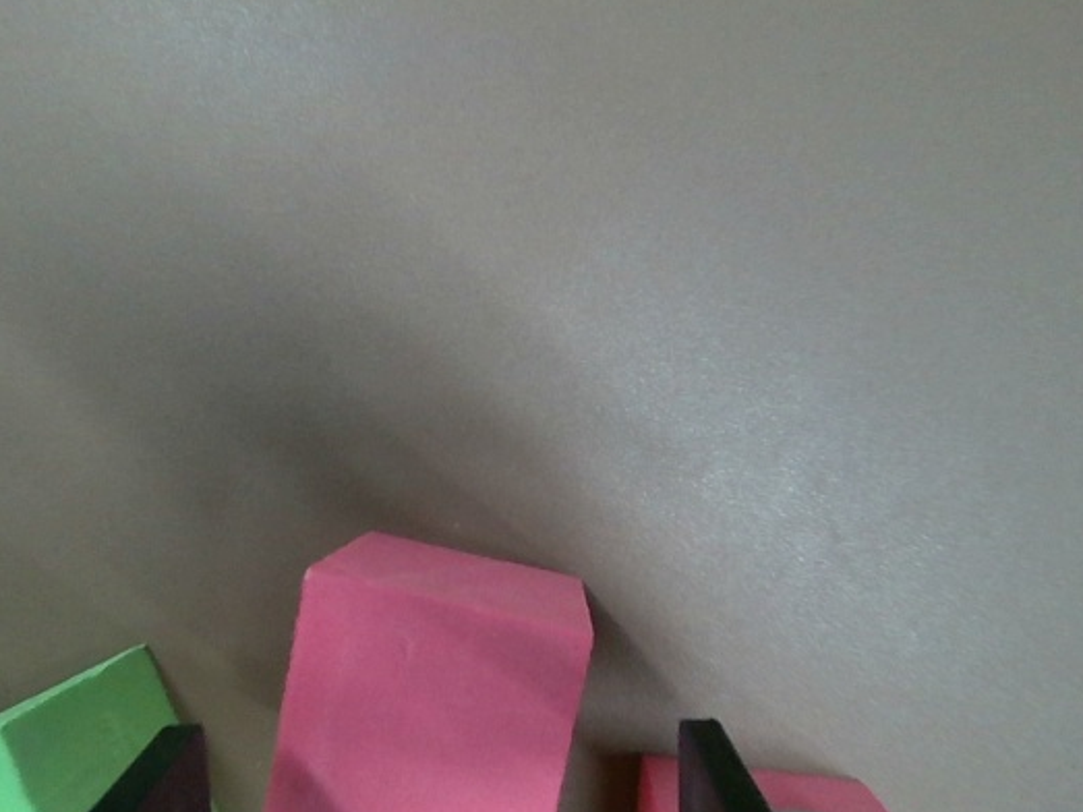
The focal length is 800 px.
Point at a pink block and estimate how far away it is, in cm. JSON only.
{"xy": [440, 659], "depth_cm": 15.3}
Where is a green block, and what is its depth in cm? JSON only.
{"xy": [34, 767], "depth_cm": 17.1}
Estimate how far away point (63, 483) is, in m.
0.22
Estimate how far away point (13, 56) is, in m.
0.22
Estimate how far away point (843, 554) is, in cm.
20.5
